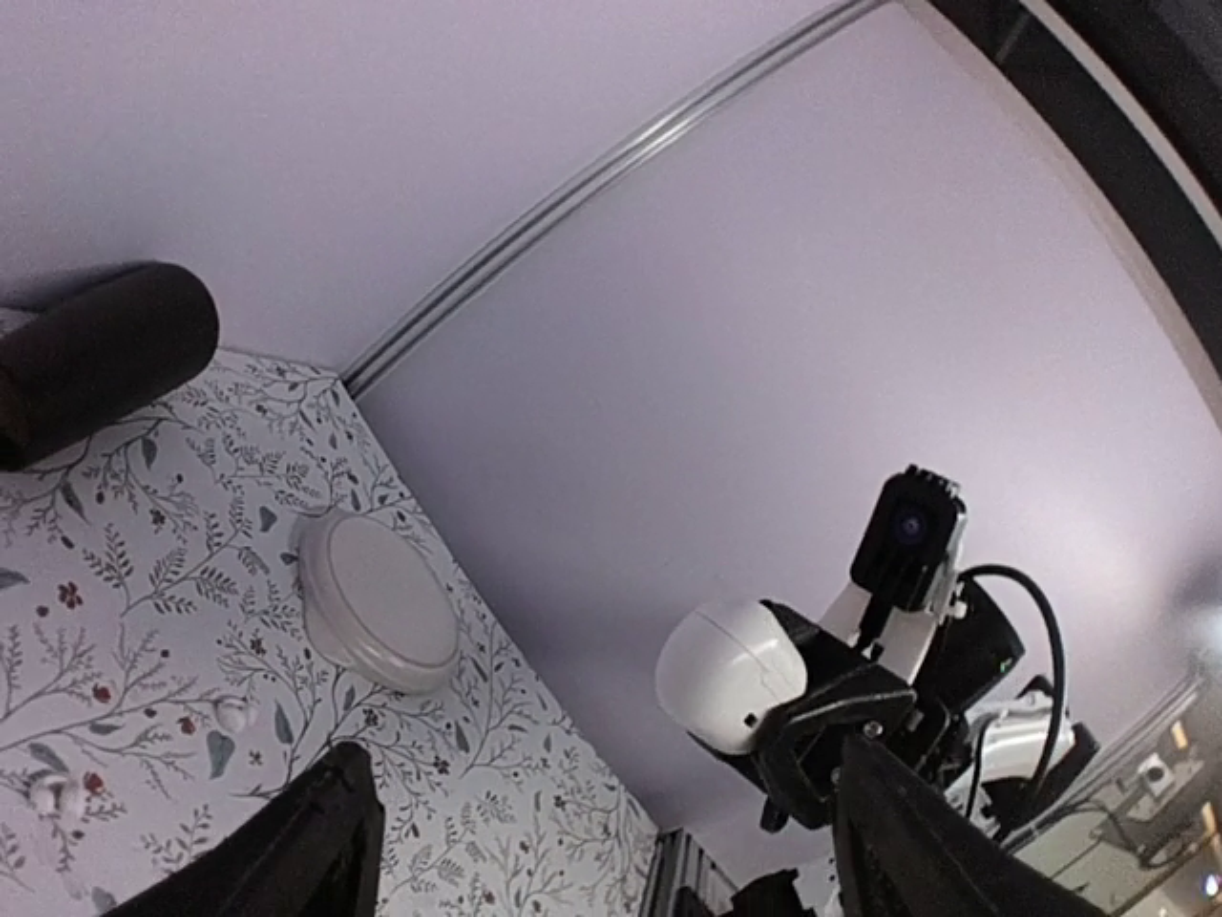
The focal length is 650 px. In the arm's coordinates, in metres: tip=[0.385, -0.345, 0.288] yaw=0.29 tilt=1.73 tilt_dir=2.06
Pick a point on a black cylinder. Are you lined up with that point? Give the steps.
Black cylinder: at (128, 339)
Where the gripper would land if lowered vertically: below the picture
Error right in the picture ≈ -0.252 m
Error up in the picture ≈ 0.262 m
Picture right, in the arm's axes = (cos(yaw), sin(yaw)) = (cos(0.29), sin(0.29)) = (0.958, 0.286)
Picture up, in the arm's axes = (-sin(yaw), cos(yaw)) = (-0.286, 0.958)
Move = error right × picture right + error up × picture up = -0.252 × (0.958, 0.286) + 0.262 × (-0.286, 0.958) = (-0.316, 0.179) m
New position = tip + move = (0.385, -0.345) + (-0.316, 0.179) = (0.069, -0.166) m
Distance to move = √((-0.316)² + 0.179²) = 0.363 m
Lined up (within 0.02 m)? 0.363 ≥ 0.02, so no
